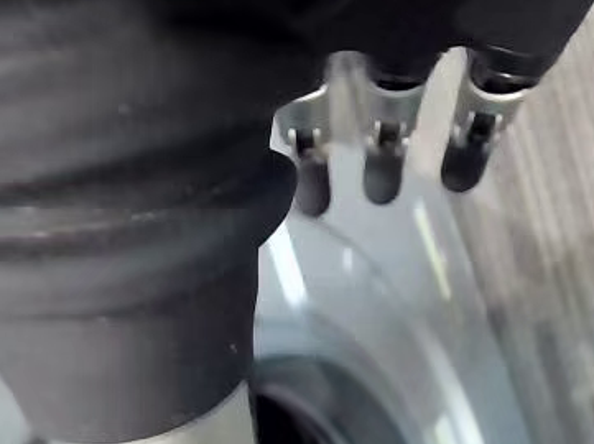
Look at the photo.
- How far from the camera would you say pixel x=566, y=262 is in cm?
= 57.4
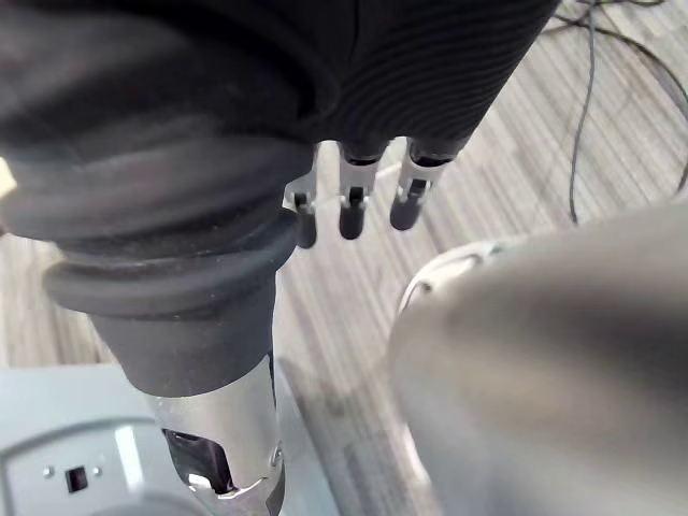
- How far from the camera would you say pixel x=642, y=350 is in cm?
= 12.3
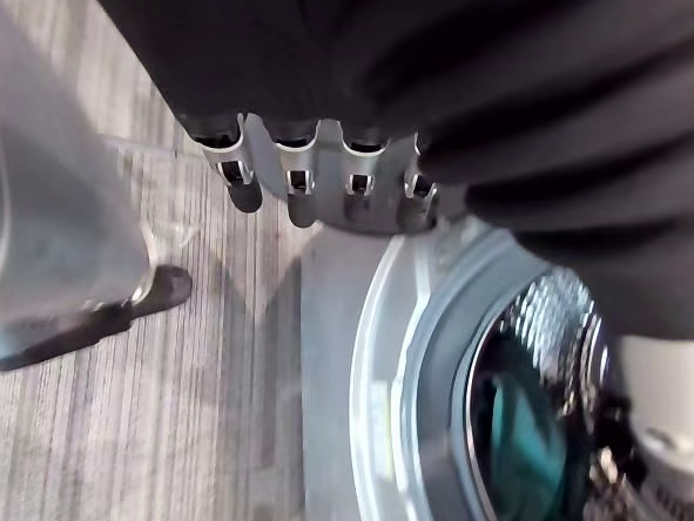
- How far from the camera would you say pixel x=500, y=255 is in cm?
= 25.3
